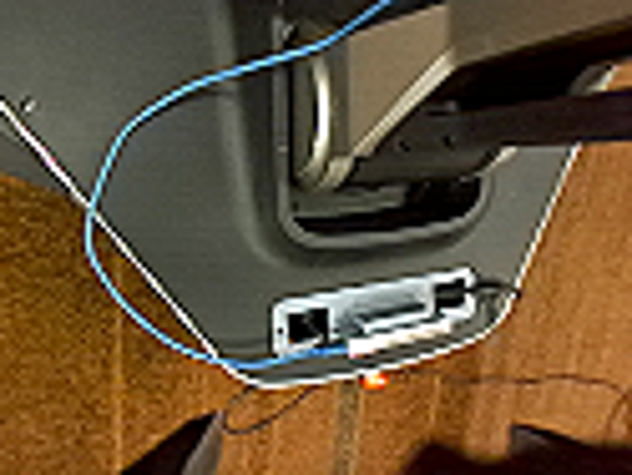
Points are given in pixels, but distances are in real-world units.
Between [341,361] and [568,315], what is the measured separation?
0.833m

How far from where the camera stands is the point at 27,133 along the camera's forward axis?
0.314 metres

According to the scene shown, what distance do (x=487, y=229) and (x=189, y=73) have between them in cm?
33.1

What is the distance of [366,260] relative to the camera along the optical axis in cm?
43.1

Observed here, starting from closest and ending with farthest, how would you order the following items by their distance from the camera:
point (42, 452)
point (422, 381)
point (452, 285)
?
point (452, 285) < point (42, 452) < point (422, 381)

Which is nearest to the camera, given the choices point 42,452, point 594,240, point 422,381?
point 42,452

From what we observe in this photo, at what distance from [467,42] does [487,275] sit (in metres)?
0.321

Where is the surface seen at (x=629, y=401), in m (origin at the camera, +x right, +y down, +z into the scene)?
(0.779, 0.411, 1.201)

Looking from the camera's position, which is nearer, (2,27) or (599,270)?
(2,27)

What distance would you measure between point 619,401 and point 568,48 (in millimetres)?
1268

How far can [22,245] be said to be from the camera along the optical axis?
607 millimetres

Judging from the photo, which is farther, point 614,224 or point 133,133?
point 614,224

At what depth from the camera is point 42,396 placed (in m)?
0.662

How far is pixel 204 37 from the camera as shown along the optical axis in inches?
13.80

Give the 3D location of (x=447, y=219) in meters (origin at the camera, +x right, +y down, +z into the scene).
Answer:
(0.122, -0.017, 0.439)

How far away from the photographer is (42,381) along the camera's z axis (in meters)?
0.657

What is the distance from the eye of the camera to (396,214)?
1.515 feet

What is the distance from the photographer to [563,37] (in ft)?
0.618

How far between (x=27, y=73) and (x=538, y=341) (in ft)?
3.485

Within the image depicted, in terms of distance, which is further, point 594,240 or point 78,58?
point 594,240

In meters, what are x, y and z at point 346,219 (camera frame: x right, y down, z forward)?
(0.029, -0.017, 0.449)

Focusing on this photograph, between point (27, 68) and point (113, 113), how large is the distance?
63 mm

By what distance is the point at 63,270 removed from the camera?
63.5cm
